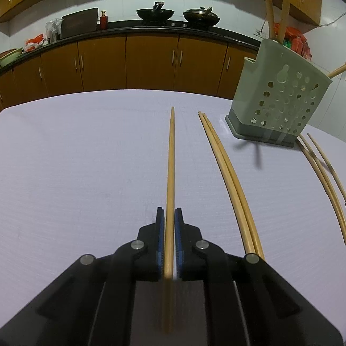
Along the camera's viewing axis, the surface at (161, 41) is 0.908 meters out.
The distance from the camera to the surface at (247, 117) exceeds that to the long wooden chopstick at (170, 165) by 0.027 meters.
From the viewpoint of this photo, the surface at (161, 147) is 0.188 meters away.
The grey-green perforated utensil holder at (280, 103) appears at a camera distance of 0.171 meters.
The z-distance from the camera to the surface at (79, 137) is 0.186 meters.
